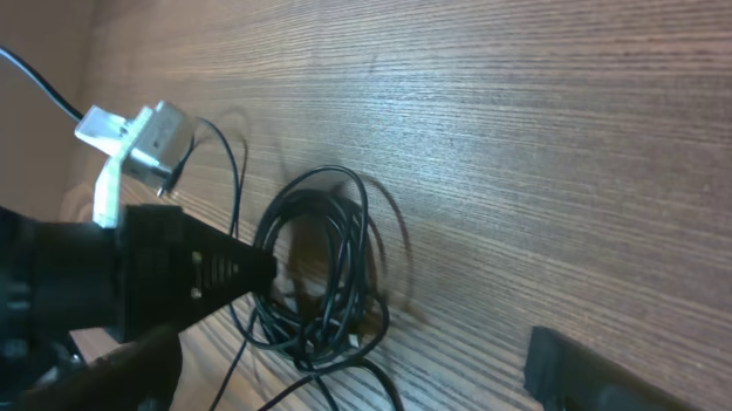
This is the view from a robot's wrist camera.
Point (429, 128) has a depth from the camera of 21.2 cm.
Point (620, 36) sits 15.8 cm from the camera.
In camera coordinates, point (426, 333) has a depth of 20.0 cm.
Along the camera's viewing axis, point (98, 314) is 17.9 cm out.
